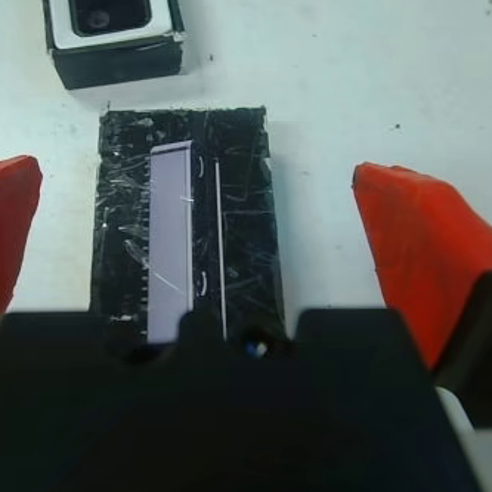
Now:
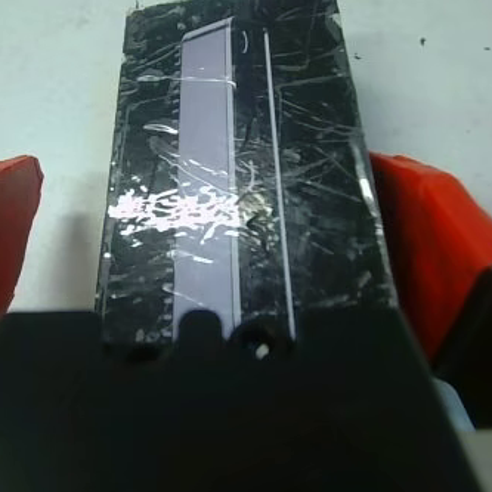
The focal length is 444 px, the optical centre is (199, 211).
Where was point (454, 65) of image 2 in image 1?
out of view
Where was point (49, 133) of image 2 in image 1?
out of view
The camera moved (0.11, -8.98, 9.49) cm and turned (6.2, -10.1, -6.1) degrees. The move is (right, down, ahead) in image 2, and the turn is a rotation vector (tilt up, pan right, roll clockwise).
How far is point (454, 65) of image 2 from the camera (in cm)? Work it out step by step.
Same point in image 1: out of view, so can't triangulate
Depth by eye: about 14.2 cm
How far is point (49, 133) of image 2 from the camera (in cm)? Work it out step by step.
Same point in image 1: out of view, so can't triangulate
Depth by eye: about 15.4 cm
